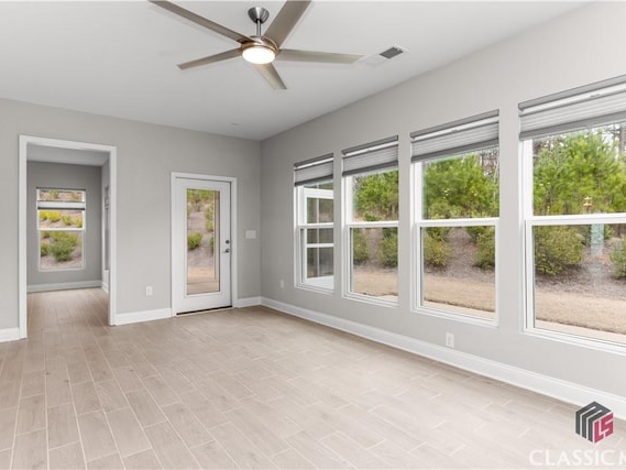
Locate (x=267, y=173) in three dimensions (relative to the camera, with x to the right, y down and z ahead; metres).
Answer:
(-0.72, -0.98, 5.98)

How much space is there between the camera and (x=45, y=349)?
3873mm

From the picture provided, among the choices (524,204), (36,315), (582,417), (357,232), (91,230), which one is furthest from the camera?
(91,230)

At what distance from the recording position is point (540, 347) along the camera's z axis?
277 cm

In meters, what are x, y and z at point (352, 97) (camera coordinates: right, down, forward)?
(0.44, -1.53, 4.18)

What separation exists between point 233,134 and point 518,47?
13.1 feet

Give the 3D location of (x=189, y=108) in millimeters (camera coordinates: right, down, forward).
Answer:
(-1490, -1530, 4541)

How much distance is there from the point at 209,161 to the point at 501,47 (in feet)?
13.4

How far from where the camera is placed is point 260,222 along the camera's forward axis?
6142 mm

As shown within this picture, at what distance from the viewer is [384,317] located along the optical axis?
4003 millimetres

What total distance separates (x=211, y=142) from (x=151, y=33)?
2872 millimetres

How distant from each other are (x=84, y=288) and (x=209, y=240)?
4111mm

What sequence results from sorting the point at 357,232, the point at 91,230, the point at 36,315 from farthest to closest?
the point at 91,230 > the point at 36,315 > the point at 357,232

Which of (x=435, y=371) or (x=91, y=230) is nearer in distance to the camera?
(x=435, y=371)

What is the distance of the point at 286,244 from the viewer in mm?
5579

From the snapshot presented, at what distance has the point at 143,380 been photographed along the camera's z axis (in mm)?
3061

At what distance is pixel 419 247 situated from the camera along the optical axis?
372 cm

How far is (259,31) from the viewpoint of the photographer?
2438 mm

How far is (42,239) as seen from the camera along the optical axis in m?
7.82

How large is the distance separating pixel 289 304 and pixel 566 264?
11.8ft

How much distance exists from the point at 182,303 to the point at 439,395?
12.9 ft

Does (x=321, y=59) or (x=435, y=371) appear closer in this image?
(x=321, y=59)
